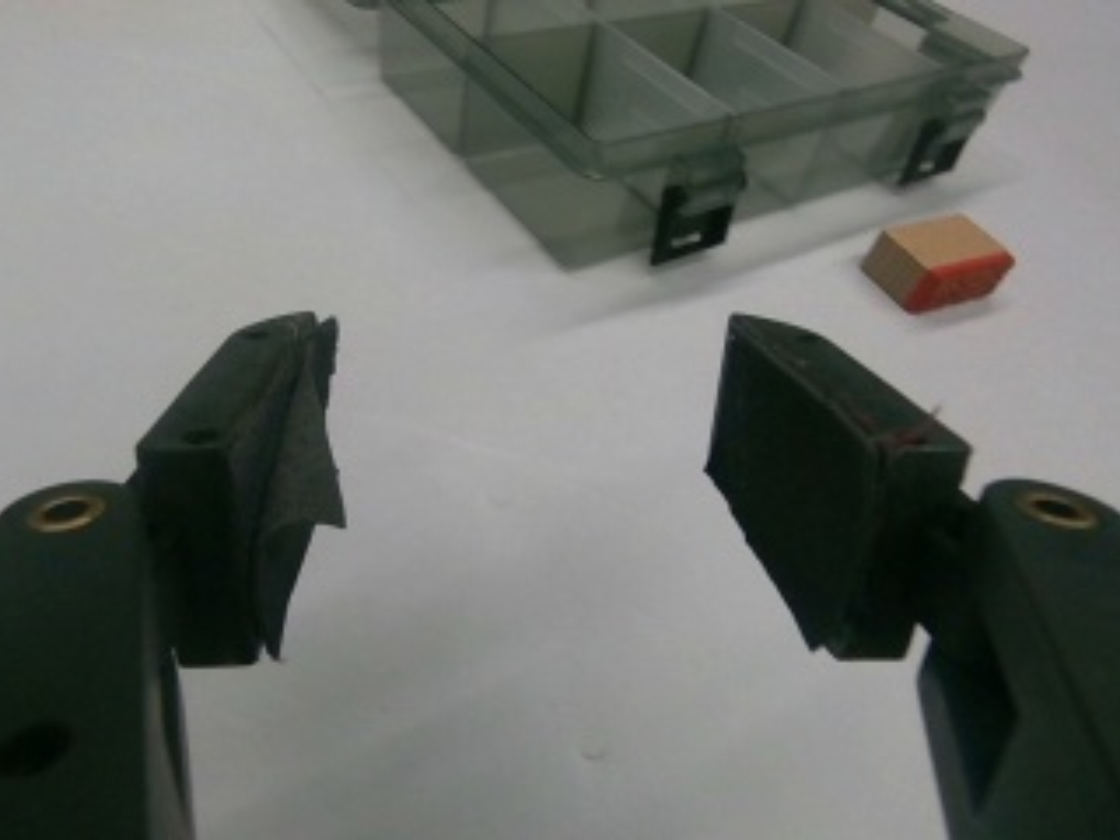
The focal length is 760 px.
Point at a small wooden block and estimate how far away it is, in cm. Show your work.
Pixel: (939, 264)
Endpoints: (872, 278), (1001, 246)
Apparent span = √((1001 − 872)² + (278 − 246)²) = 133 px
True span ≈ 3.9 cm
Distance from the camera = focal length × true span ÷ apparent span = 760 × 3.9 ÷ 133 = 22.3 cm
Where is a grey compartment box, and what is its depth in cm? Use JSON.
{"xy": [610, 166], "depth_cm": 19.3}
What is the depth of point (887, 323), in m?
0.224
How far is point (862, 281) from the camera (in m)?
0.237
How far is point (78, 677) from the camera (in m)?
0.055
